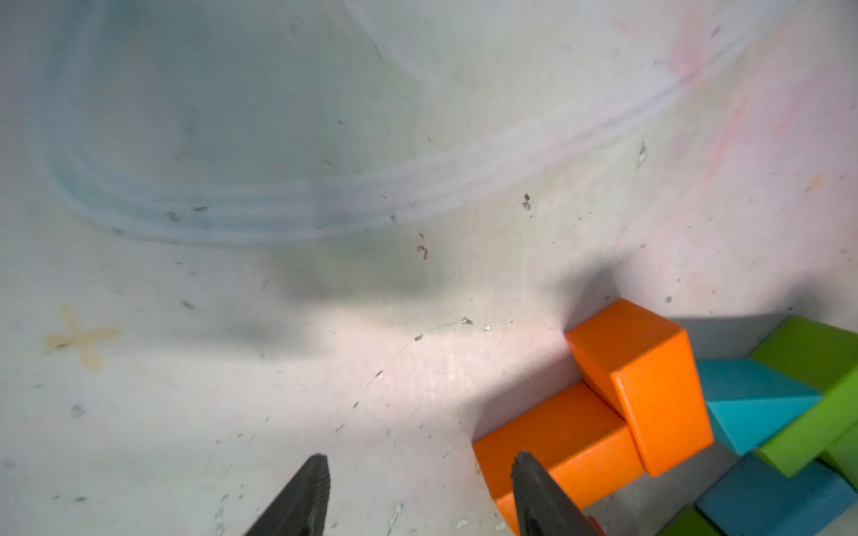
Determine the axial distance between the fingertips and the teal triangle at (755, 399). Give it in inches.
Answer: ~1.0 inches.
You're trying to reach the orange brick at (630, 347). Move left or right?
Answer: Right.
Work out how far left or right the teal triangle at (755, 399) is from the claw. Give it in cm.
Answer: Right: 13.7 centimeters.
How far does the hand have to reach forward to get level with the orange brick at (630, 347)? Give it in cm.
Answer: ~2.6 centimeters.
